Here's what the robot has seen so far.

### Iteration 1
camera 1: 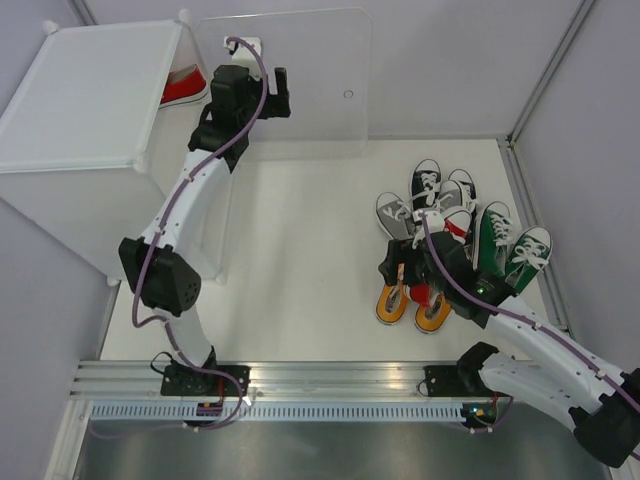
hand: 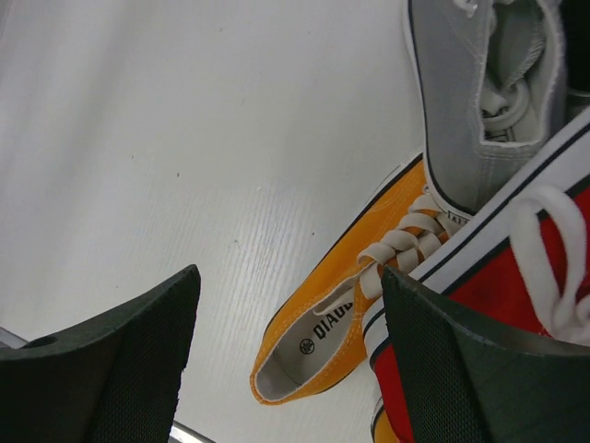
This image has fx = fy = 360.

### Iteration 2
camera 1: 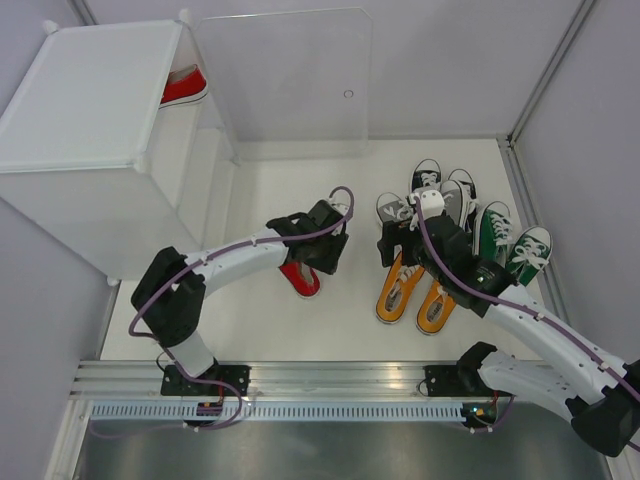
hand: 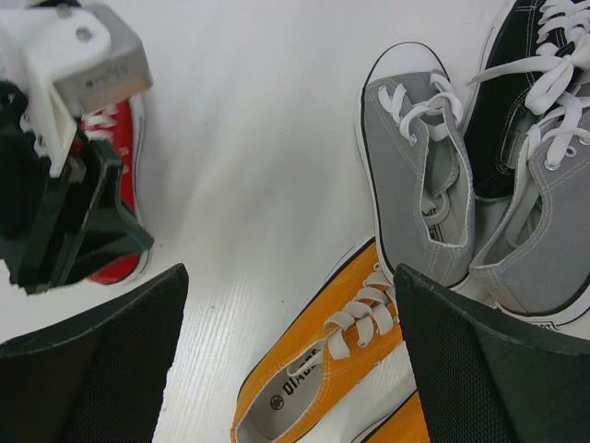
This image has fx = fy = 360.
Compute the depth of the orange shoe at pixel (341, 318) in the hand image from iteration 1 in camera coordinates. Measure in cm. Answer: 26.3
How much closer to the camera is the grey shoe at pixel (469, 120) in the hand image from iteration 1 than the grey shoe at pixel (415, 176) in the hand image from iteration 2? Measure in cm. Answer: 8.2
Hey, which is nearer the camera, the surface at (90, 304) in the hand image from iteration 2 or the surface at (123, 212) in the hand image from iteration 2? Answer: surface at (123, 212) in the hand image from iteration 2
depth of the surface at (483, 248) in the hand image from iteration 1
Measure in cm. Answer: 14.9
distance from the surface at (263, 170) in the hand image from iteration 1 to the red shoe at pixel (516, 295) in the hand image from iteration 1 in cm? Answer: 21.4
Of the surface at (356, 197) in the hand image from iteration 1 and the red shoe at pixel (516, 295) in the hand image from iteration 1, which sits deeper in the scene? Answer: surface at (356, 197) in the hand image from iteration 1
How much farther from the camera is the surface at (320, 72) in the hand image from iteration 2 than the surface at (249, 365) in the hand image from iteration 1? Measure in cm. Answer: 8.3
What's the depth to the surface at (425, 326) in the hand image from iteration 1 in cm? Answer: 9.9
